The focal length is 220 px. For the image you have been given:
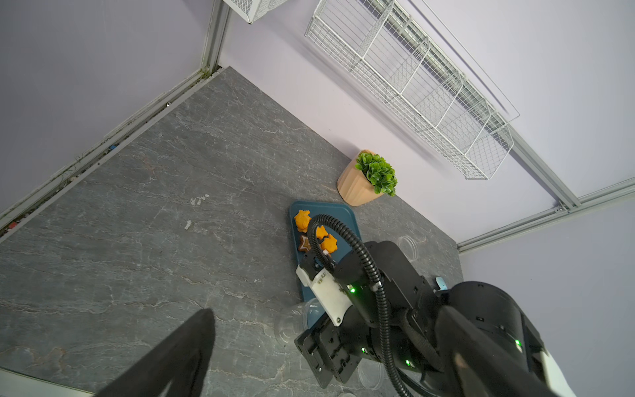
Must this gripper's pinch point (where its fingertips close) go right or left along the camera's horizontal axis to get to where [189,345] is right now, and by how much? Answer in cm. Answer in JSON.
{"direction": "left", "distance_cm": 4.6}

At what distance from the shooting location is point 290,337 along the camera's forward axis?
0.422m

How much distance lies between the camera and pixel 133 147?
16.48 inches

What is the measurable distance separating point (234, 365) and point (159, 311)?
141 millimetres

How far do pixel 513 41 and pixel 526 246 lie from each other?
67.4 centimetres

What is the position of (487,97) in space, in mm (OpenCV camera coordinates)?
(435, -239, 580)

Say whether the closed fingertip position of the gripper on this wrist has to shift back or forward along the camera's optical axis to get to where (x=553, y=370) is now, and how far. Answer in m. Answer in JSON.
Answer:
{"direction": "forward", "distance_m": 0.078}

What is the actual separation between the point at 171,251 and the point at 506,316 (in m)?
0.445

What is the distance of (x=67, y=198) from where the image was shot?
33.5 centimetres

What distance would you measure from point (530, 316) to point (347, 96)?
87.8 cm

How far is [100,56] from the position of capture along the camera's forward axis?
34.1 centimetres

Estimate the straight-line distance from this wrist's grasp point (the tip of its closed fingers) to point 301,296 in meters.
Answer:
0.406

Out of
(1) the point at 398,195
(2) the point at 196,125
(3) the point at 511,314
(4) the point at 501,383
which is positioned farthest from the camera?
(1) the point at 398,195

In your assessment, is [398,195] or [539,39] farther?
[398,195]

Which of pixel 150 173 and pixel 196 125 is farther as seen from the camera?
pixel 196 125

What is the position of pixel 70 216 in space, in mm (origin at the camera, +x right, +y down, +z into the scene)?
(-370, 28, 329)

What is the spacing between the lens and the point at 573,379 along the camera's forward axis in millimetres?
590

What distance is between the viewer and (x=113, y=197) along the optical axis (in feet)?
1.209

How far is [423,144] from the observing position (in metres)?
0.730

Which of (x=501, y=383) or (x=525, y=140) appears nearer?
(x=501, y=383)

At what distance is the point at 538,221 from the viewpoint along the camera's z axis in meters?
0.803

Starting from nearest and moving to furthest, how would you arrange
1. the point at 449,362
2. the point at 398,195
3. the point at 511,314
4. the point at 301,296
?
the point at 449,362, the point at 511,314, the point at 301,296, the point at 398,195

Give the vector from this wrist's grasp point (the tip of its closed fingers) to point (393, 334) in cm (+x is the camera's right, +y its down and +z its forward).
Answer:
(6.6, 6.7, 10.6)

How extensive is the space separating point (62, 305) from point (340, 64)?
0.695 m

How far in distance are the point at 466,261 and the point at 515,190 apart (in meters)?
0.346

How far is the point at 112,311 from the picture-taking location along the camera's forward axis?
309 mm

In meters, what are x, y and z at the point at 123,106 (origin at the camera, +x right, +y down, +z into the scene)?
(-0.387, -0.164, 0.436)
